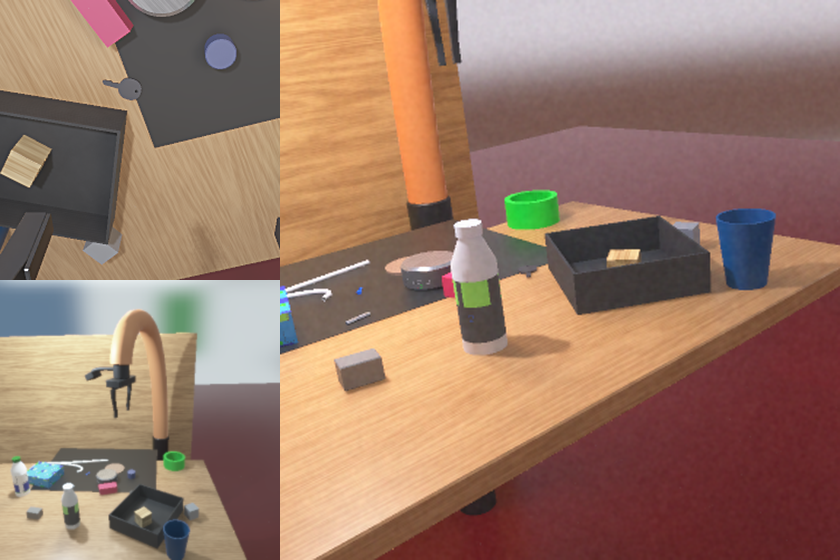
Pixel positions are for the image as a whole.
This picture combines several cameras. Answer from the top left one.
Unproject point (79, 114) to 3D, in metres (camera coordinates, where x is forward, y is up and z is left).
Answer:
(0.449, 0.031, 0.072)

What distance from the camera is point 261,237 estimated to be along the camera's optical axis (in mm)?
549

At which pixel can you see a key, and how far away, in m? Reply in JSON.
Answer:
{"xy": [126, 87], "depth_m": 0.453}

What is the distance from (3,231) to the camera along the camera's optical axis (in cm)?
57.3

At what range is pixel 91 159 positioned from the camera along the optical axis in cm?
51.2

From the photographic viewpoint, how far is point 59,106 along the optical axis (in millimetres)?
460

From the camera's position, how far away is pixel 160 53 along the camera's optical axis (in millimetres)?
431

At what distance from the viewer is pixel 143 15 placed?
16.19 inches

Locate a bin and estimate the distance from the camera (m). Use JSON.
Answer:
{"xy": [61, 175], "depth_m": 0.532}

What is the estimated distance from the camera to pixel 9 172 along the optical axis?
487 millimetres

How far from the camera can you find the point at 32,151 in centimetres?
48.9

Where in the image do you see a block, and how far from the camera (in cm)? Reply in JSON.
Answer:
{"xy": [100, 10], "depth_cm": 38.6}

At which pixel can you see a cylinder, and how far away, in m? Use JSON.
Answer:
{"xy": [220, 51], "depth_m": 0.395}
